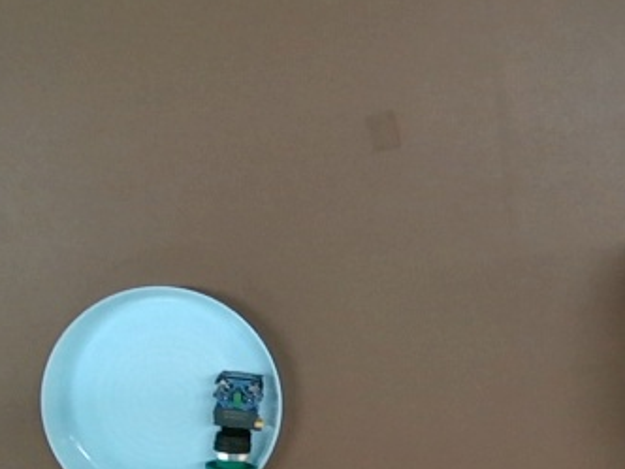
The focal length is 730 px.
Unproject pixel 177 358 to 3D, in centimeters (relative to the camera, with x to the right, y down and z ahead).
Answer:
(-10.7, 10.0, 59.2)

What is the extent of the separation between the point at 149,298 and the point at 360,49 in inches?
10.09

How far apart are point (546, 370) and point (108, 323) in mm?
356

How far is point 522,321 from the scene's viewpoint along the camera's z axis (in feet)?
1.906

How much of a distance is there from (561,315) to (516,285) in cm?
4.6

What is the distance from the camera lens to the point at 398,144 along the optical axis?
0.586 meters

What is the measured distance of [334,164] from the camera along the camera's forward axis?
1.930 feet

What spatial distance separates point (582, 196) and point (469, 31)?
160 mm

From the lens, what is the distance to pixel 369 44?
0.587 m

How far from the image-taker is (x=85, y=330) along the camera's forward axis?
0.588m

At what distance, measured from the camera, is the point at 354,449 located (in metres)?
0.588

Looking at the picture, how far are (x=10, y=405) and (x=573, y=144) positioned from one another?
19.64 inches

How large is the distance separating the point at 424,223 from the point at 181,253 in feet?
0.638

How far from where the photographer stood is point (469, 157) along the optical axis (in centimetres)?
58.3

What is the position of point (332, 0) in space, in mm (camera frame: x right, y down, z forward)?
(17, -181, 588)

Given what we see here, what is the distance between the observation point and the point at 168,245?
23.40 inches

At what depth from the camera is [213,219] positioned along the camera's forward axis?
59.3cm

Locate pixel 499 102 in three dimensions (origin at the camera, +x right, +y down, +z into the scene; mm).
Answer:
(150, -105, 582)
